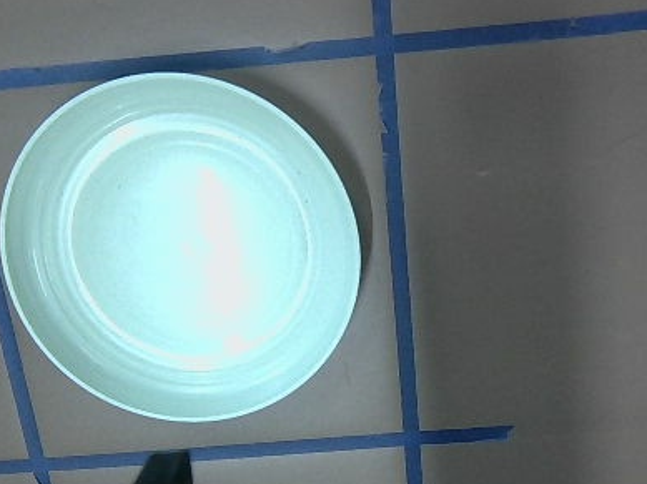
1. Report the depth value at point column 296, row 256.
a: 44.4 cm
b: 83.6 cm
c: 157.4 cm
a
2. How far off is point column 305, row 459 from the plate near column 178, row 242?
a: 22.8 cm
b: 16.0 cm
b
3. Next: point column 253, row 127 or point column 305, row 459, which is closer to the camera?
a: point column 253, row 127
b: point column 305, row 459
a
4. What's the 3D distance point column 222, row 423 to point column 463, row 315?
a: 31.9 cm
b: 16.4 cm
b
